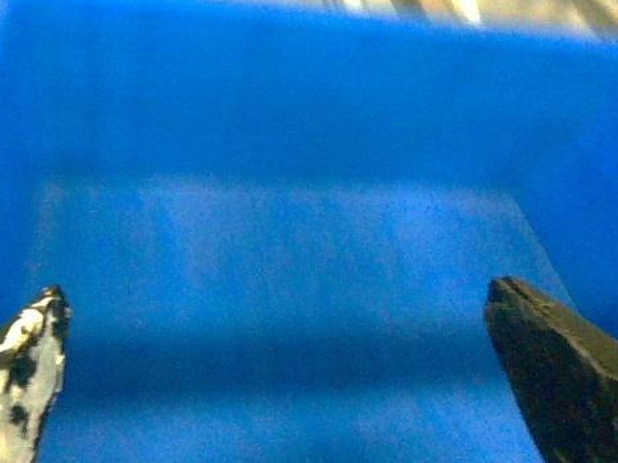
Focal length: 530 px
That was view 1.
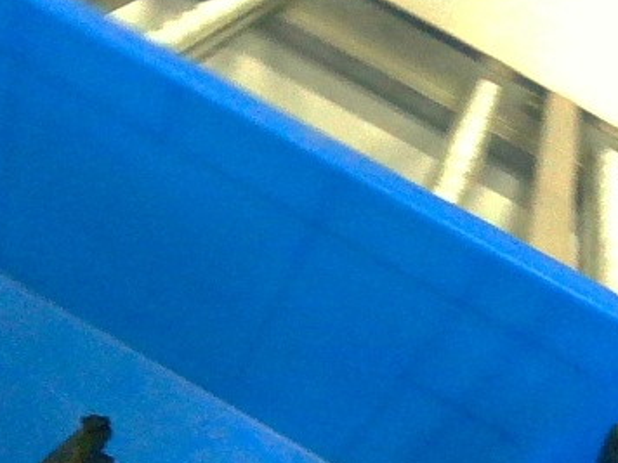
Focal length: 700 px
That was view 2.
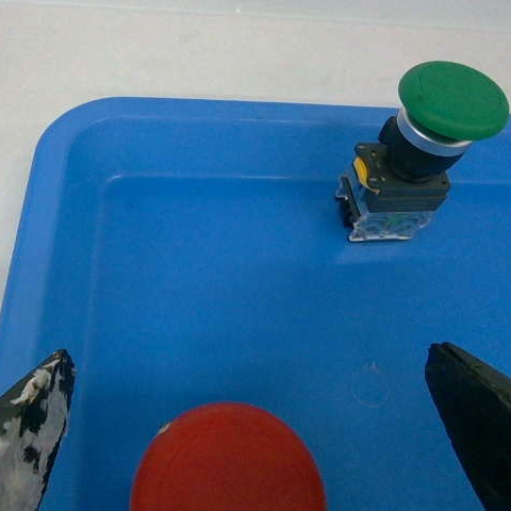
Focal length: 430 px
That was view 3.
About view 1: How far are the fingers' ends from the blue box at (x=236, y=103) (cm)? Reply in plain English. Measured at the fingertips, my distance to the blue box at (x=236, y=103) is 24.9 cm.
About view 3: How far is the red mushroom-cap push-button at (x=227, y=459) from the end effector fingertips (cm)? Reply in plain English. The red mushroom-cap push-button at (x=227, y=459) is located 2.6 cm from the end effector's fingertips.
